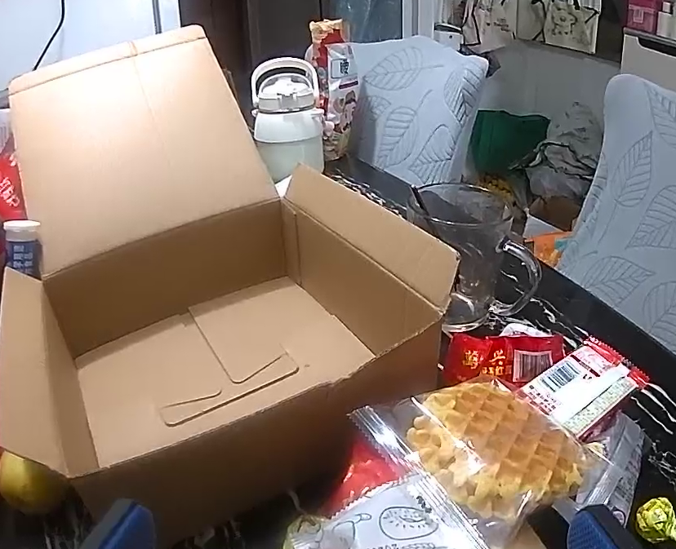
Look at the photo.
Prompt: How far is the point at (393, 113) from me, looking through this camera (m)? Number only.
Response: 0.847

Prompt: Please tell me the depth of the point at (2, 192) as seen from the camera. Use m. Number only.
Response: 0.478

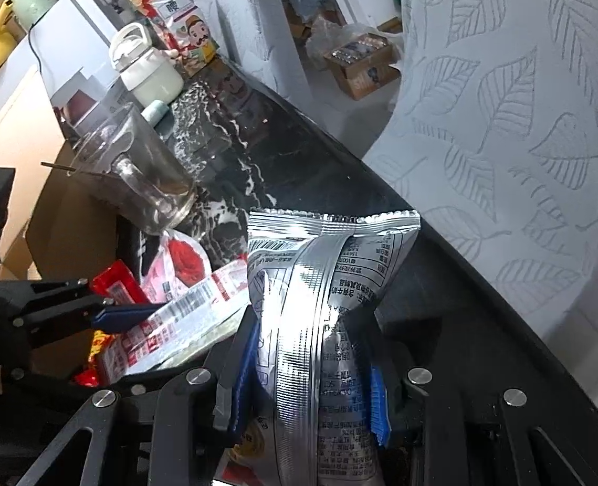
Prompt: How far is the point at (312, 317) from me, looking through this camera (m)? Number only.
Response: 0.087

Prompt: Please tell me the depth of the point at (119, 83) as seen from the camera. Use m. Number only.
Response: 0.602

